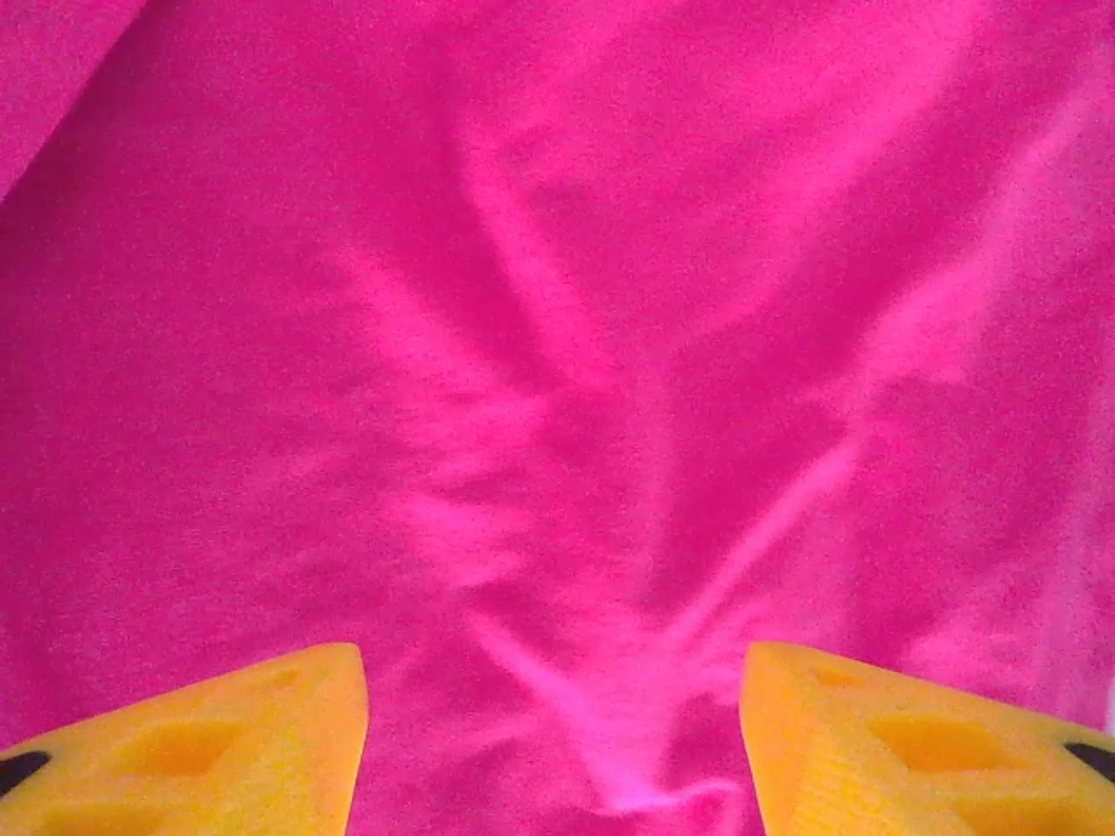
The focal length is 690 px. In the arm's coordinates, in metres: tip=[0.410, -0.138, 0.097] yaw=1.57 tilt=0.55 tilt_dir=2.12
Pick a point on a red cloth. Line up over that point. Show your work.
Red cloth: at (547, 352)
Spot straight below the gripper: (411, 532)
Gap right in the image ≈ 0.032 m
Gap up in the image ≈ 0.039 m
Image right, in the arm's axes = (cos(yaw), sin(yaw)) = (cos(1.57), sin(1.57)) = (0.001, 1.000)
Image up, in the arm's axes = (-sin(yaw), cos(yaw)) = (-1.000, 0.001)
Move = gap right × image right + gap up × image up = 0.032 × (0.001, 1.000) + 0.039 × (-1.000, 0.001) = (-0.039, 0.032) m
Goal = tip + move = (0.410, -0.138) + (-0.039, 0.032) = (0.371, -0.106) m
Length of the move = √((-0.039)² + 0.032²) = 0.050 m
Lined up already (within 0.02 m)? 0.050 ≥ 0.02, so no
